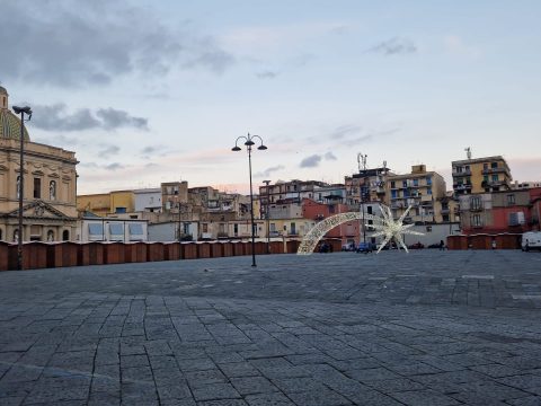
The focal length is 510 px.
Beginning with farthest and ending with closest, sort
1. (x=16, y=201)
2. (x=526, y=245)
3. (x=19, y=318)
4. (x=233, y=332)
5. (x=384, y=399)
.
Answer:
(x=16, y=201), (x=526, y=245), (x=19, y=318), (x=233, y=332), (x=384, y=399)

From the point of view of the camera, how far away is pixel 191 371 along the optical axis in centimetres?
559

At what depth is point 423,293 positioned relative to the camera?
13.6m

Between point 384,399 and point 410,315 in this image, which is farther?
point 410,315

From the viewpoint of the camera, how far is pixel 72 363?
599 centimetres

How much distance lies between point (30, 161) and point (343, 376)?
6778cm

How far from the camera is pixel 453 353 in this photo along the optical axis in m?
6.43

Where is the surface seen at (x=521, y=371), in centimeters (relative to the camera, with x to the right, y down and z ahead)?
(267, 180, 553)

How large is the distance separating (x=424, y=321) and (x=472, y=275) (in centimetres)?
1074

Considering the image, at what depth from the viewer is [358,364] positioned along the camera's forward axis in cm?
585

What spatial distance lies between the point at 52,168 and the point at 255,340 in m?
67.5

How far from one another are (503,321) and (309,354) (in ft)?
14.5

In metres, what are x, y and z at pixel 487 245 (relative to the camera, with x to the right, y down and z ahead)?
(27.33, 5.34, 65.33)

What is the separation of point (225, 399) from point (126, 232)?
7345 cm

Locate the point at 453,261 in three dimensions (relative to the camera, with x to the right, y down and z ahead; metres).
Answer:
(11.18, 3.55, 31.60)

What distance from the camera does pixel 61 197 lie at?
6920cm

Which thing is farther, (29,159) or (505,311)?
(29,159)

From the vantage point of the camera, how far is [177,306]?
11.4m

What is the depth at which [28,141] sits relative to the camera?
66.5m

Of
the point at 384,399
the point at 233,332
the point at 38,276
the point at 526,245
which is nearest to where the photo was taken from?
the point at 384,399

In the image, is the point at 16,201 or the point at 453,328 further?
the point at 16,201

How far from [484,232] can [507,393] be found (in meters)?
81.5

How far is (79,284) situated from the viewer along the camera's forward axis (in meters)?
18.3
